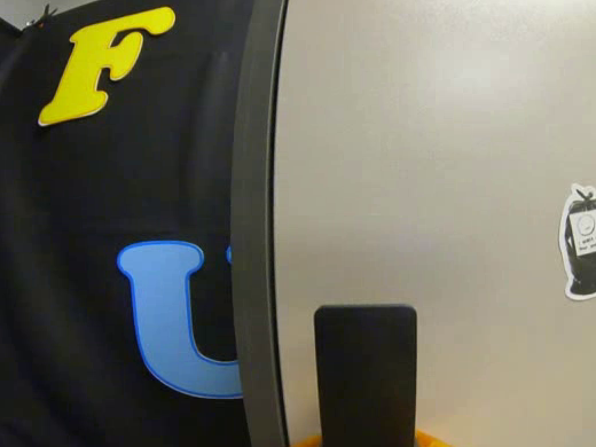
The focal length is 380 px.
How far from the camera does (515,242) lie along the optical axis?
0.419 ft

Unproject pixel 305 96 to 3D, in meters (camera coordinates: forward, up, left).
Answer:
(0.148, 0.060, -0.001)

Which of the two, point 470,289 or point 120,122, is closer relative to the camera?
point 470,289

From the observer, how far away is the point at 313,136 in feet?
0.478

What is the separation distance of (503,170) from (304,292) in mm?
96

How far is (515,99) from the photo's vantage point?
0.439ft

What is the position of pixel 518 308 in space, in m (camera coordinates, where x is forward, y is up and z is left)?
(0.125, -0.037, -0.086)

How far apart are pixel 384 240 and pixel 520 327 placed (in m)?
0.069

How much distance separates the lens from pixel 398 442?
9.2 cm

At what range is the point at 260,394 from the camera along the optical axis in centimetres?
13.6

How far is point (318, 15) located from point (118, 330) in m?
0.587

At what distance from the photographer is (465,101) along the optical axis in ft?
0.449

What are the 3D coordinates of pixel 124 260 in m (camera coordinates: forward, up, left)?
(0.553, -0.057, 0.279)

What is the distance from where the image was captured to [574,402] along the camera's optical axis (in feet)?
0.377

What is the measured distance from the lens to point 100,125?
0.600 metres

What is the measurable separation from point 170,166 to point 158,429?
1.635ft

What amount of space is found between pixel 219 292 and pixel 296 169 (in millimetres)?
436

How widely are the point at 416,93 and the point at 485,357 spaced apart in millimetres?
126

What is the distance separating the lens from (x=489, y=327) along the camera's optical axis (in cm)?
12.6

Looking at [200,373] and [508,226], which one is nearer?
[508,226]
